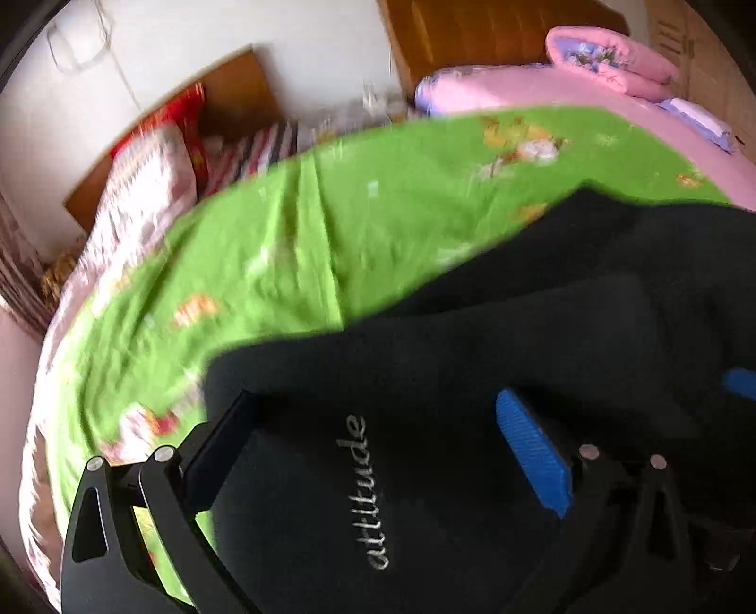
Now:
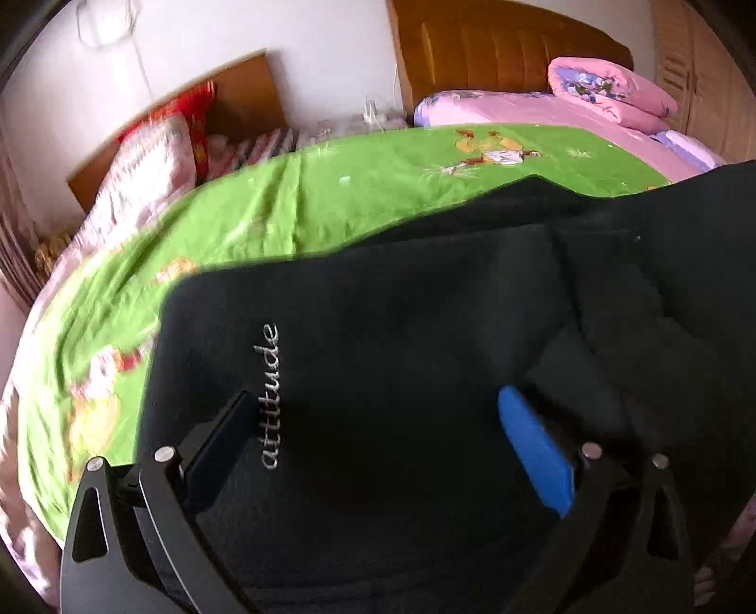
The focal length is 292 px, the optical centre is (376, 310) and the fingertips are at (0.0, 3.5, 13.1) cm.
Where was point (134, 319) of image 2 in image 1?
[158, 371]
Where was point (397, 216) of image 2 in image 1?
[449, 237]
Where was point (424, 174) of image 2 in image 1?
[463, 177]
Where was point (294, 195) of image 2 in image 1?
[319, 210]
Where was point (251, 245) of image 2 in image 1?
[282, 279]
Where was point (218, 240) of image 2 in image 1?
[239, 269]
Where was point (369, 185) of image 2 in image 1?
[403, 194]
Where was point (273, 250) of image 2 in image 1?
[310, 284]
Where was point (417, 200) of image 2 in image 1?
[465, 212]
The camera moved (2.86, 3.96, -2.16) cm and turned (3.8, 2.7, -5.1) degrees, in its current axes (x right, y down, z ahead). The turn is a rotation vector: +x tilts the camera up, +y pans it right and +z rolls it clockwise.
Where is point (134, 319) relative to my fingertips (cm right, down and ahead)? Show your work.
Same point in image 1: (158, 371)
Lens distortion: too large to triangulate
Depth by eye ≈ 20.3 cm
Right of the camera ≈ -22.7 cm
Down from the camera ≈ 0.8 cm
Offset = (right, down, depth) - fingertips = (-22.7, 0.8, 20.3) - (0.0, 3.5, 13.1) = (-22.7, -2.7, 7.2) cm
If I closed now, would that point be between the fingertips? no
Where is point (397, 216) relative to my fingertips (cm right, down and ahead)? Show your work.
Same point in image 1: (449, 237)
Lens distortion: small
Corrected for the turn = (449, 237) rotated by (-3.8, -2.7, 5.1) degrees = (439, 264)
Parallax in y = 264 - 216 = 48 px
Pixels from centre = 264 - 310 = -46 px
Depth = (focal length · move down - pixels from centre · move ahead) / parallax = (292 · 3.96 - (-46) · (-2.16)) / 48 = (1156.32 - 99.36) / 48 = 1056.96 / 48 = 22.0 cm
Right of the camera ≈ 1.7 cm
Down from the camera ≈ -7.4 cm
Offset = (right, down, depth) - fingertips = (1.7, -7.4, 22.0) - (0.0, 3.5, 13.1) = (1.7, -10.9, 8.9) cm
If I closed now, would that point be between the fingertips? no
